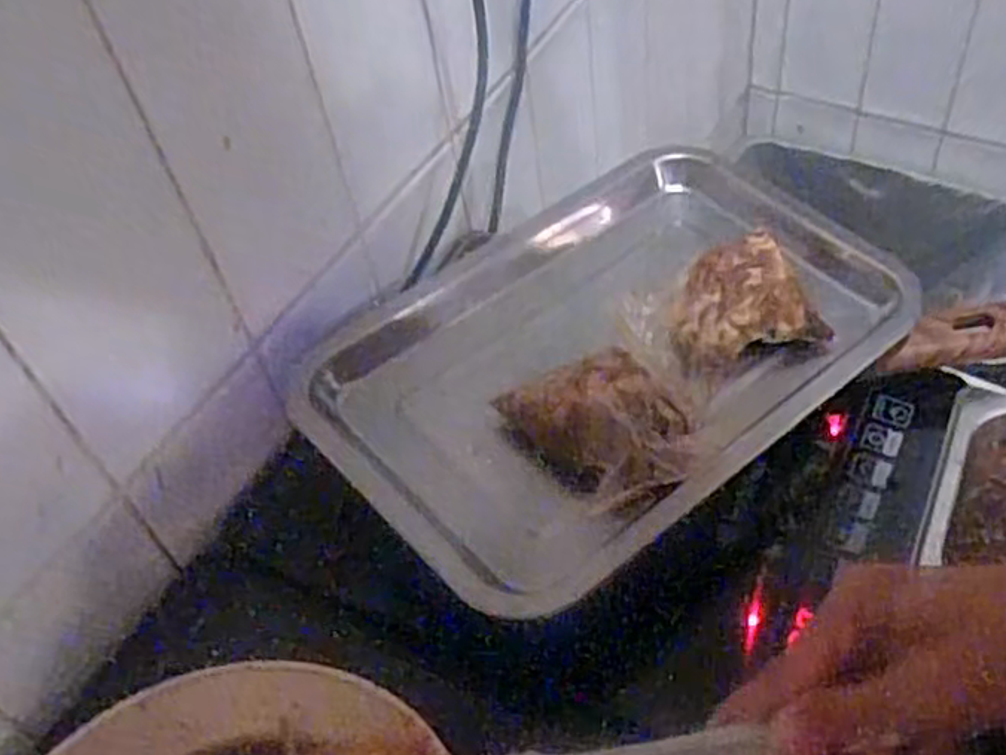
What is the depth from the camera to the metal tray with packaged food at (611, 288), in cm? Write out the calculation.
Edge pixels: (393, 534), (797, 202)
Actual span parallel to the image plane ≈ 28.4 cm
Span in the image = sqrt((797 - 393)^2 + (534 - 202)^2) = 523 px
Focal length ≈ 980 px
Distance from the camera = focal length * actual span / span in the image = 980 * 28.4 / 523 = 53.2 cm
